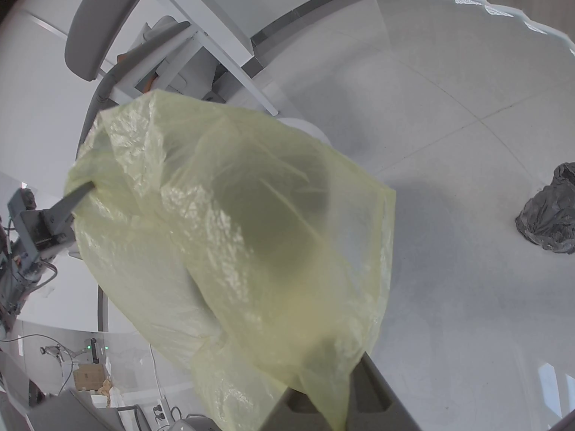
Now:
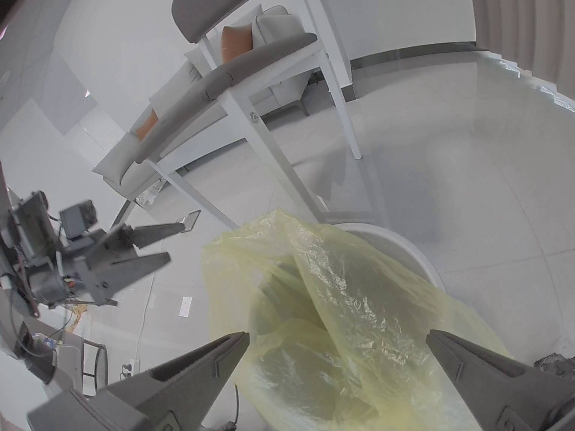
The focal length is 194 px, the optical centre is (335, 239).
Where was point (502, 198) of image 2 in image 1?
[418, 88]
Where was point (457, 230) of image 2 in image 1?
[382, 130]
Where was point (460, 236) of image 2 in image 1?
[386, 134]
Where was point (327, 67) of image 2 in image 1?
[212, 46]
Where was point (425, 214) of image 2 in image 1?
[347, 130]
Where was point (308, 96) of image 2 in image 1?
[222, 88]
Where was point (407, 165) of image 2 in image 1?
[320, 99]
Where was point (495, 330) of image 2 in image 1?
[456, 202]
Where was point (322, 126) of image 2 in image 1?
[239, 104]
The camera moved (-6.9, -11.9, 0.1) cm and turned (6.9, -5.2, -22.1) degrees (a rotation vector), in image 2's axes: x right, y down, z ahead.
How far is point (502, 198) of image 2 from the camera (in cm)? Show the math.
In image 1: (418, 88)
Lens distortion: too large to triangulate
Estimated depth ≈ 41.3 cm
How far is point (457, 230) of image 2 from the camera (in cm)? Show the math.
In image 1: (382, 130)
Lens distortion: too large to triangulate
Estimated depth ≈ 42.2 cm
